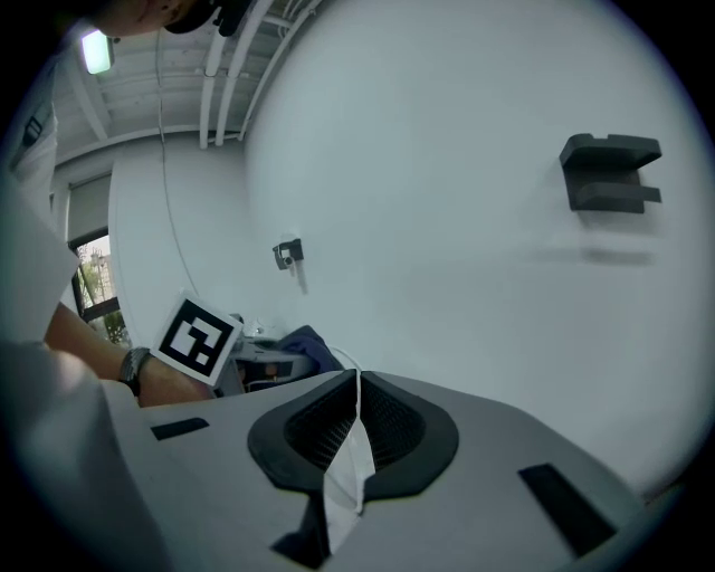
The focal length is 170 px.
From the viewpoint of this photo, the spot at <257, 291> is 157.9 cm away.
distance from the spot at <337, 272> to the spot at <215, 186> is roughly 182.0 cm
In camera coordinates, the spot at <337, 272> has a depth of 65.0 cm.
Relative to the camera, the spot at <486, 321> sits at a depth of 31.0 cm.
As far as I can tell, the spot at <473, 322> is 33.3 cm from the camera.
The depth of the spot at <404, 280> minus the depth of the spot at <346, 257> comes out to -14.6 cm.
